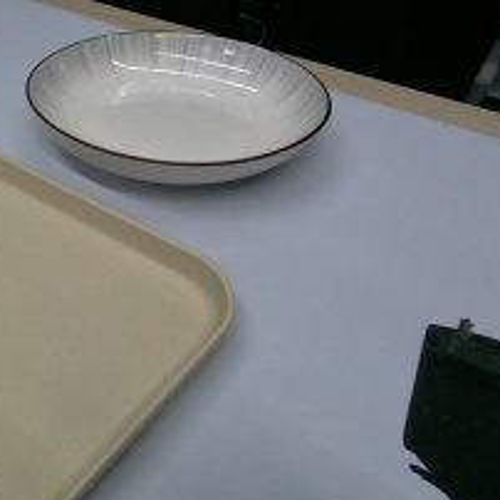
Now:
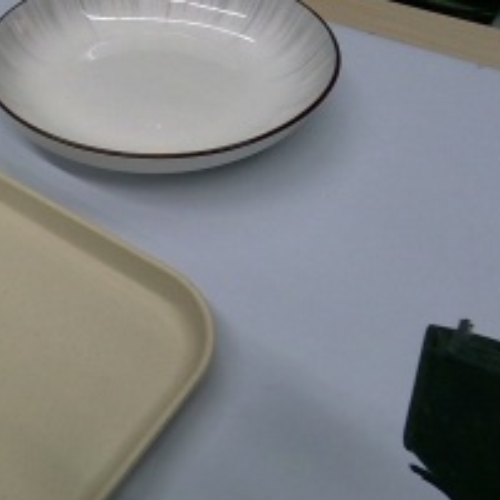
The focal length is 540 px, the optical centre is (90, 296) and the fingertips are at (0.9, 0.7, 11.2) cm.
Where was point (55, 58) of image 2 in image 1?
[86, 97]
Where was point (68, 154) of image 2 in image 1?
[99, 162]
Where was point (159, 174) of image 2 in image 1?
[178, 185]
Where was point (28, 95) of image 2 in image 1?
[63, 121]
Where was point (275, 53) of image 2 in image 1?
[276, 100]
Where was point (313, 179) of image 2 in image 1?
[309, 197]
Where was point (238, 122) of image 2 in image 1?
[244, 146]
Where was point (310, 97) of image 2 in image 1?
[307, 130]
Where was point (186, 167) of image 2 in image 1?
[201, 177]
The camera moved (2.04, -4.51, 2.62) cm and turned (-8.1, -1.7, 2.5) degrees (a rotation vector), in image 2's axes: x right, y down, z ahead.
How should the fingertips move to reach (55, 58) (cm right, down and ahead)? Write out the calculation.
In image 1: (86, 97)
Lens distortion: small
Corrected for the turn = (86, 97) rotated by (8.1, 1.7, -2.5) degrees = (91, 5)
Parallax in y = 5 - 58 = -53 px
Pixels from centre = 5 - 296 = -291 px
Depth = (focal length * move down - pixels from centre * move ahead) / parallax = (540 * (-4.51) - (-291) * 2.62) / (-53) = (-2435.4 - (-762.42)) / (-53) = -1672.98 / (-53) = 31.6 cm
Right of the camera = (x - centre x) * depth / focal length = (55 - 90) * 31.6 / 540 = -2.0 cm
Down from the camera = (y - centre y) * depth / focal length = (58 - 296) * 31.6 / 540 = -13.9 cm
Offset = (right, down, depth) - fingertips = (-2.0, -13.9, 31.6) - (0.9, 0.7, 11.2) = (-2.9, -14.6, 20.4) cm
If I closed now, would that point be between the fingertips? no
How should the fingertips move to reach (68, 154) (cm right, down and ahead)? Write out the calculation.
In image 1: (99, 162)
Lens distortion: small
Corrected for the turn = (99, 162) rotated by (8.1, 1.7, -2.5) degrees = (108, 77)
Parallax in y = 77 - 154 = -77 px
Pixels from centre = 77 - 296 = -219 px
Depth = (focal length * move down - pixels from centre * move ahead) / parallax = (540 * (-4.51) - (-219) * 2.62) / (-77) = (-2435.4 - (-573.78)) / (-77) = -1861.62 / (-77) = 24.2 cm
Right of the camera = (x - centre x) * depth / focal length = (68 - 90) * 24.2 / 540 = -1.0 cm
Down from the camera = (y - centre y) * depth / focal length = (154 - 296) * 24.2 / 540 = -6.4 cm
Offset = (right, down, depth) - fingertips = (-1.0, -6.4, 24.2) - (0.9, 0.7, 11.2) = (-1.9, -7.1, 13.0) cm
If I closed now, would that point be between the fingertips? no
